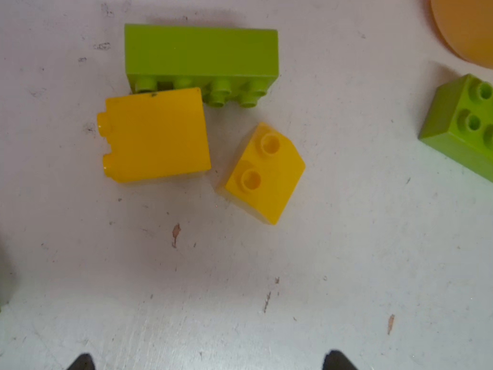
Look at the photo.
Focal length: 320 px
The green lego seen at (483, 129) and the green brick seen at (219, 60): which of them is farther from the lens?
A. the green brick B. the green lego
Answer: B
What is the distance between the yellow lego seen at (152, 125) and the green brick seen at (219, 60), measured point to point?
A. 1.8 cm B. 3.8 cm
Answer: B
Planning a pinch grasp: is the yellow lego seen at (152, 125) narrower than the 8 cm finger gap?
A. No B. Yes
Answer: B
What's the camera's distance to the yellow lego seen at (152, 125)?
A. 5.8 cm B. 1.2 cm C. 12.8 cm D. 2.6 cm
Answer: C
